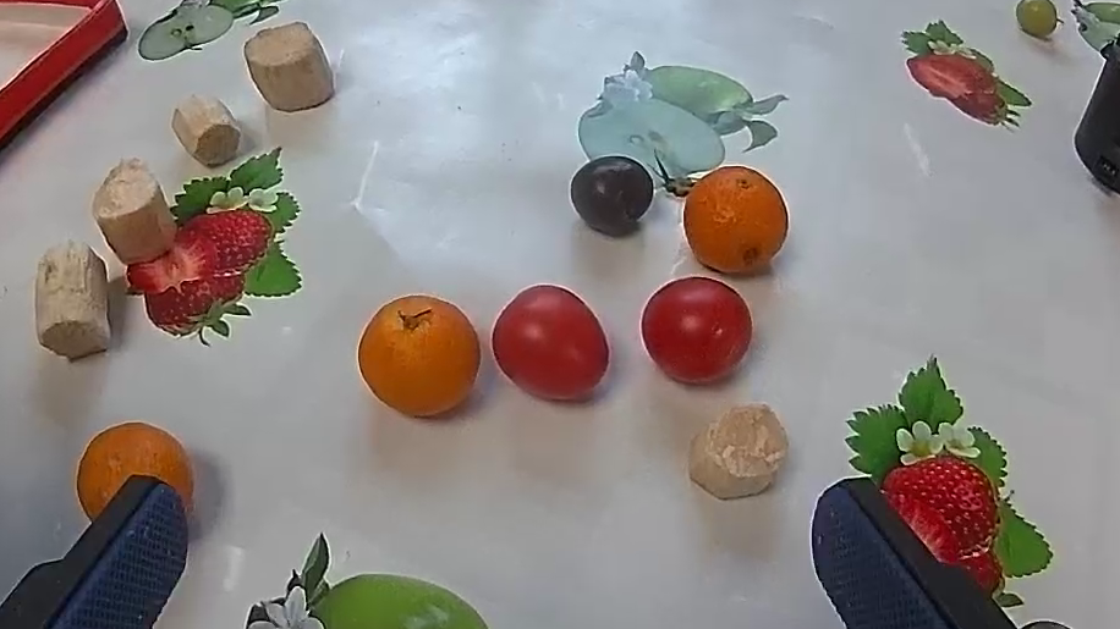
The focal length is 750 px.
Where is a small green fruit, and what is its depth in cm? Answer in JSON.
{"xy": [1037, 11], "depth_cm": 35.7}
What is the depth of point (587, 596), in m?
0.184
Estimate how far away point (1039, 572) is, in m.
0.170
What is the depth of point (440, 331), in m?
0.211
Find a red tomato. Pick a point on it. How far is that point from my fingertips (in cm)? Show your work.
Where the fingertips would meet: at (503, 473), depth ≈ 12.9 cm
Red tomato: at (548, 342), depth ≈ 21.1 cm
Forward = object depth - fingertip depth = 21.1 - 12.9 = 8.2 cm
Right of the fingertips ≈ 1.3 cm
Down from the fingertips ≈ -1.5 cm
Total distance = √(forward² + right² + down²) = √(8.2² + 1.3² + (-1.5)²) = 8.4 cm
